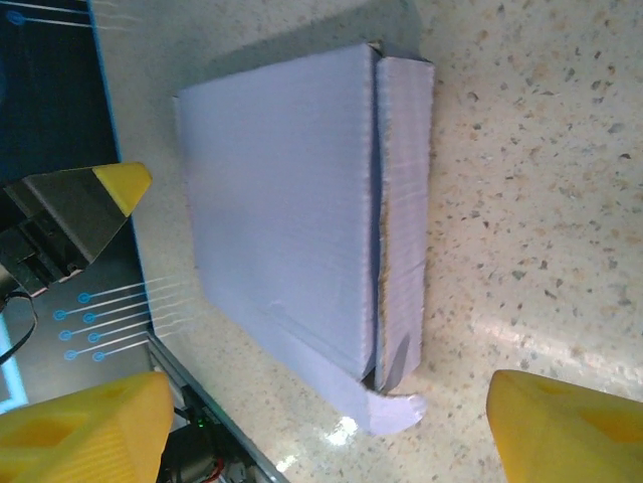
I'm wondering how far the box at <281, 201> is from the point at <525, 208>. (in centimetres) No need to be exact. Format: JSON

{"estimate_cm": 11}

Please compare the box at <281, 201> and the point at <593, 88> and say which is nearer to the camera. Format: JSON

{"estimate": "point at <593, 88>"}

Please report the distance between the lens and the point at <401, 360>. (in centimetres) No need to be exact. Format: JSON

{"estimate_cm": 17}

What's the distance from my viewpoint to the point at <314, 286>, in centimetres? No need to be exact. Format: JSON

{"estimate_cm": 18}

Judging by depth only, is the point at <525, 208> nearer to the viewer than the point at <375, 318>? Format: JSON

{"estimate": true}

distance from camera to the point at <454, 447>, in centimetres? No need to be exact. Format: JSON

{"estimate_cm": 18}

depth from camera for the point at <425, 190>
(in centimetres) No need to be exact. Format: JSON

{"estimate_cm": 15}

